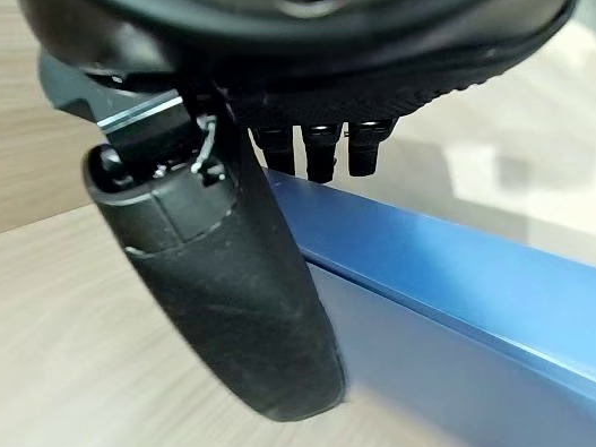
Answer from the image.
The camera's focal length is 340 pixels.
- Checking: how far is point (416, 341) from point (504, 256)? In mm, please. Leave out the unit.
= 34
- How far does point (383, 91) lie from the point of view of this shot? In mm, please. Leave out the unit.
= 61
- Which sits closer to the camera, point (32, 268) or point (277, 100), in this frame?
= point (277, 100)
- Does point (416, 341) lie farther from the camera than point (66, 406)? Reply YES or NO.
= NO
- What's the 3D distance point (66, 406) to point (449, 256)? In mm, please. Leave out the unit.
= 271
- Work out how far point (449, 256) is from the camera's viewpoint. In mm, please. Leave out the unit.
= 99
